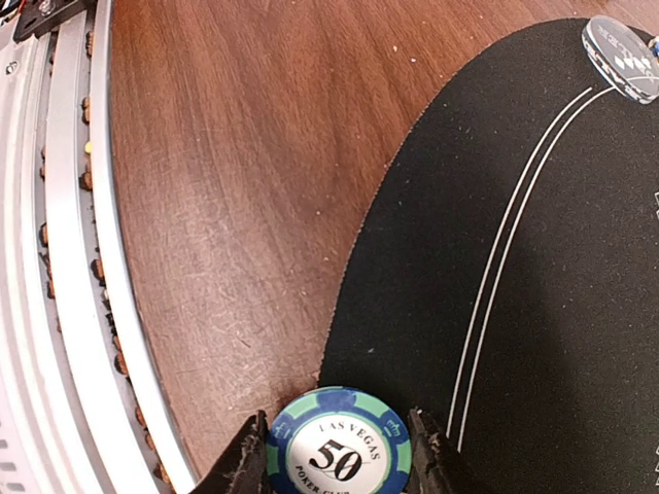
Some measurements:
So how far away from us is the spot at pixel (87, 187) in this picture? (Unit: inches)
Around 4.9 in.
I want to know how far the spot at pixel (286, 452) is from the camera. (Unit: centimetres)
Around 8.1 cm.
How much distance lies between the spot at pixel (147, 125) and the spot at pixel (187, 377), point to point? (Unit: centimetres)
Around 10.3 cm.
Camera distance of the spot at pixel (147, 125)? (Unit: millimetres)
Around 128 mm.
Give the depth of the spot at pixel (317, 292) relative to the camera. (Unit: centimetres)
Around 11.5 cm.
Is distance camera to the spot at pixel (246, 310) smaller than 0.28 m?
Yep.
